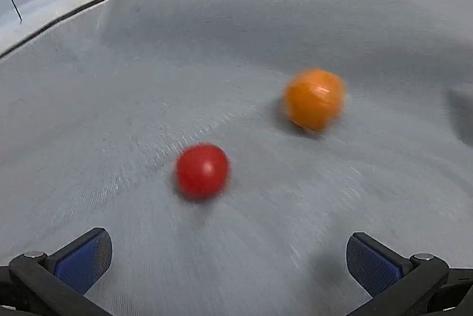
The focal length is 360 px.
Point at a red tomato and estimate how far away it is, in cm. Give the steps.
Pixel: (203, 171)
Edge pixels: (202, 143), (202, 201)
Span in the image = 201 - 143 = 58 px
True span ≈ 2.8 cm
Depth = focal length × true span / span in the image = 360 × 2.8 / 58 = 17.4 cm
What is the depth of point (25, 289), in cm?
7.0
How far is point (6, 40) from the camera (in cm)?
29.0
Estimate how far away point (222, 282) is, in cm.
14.8
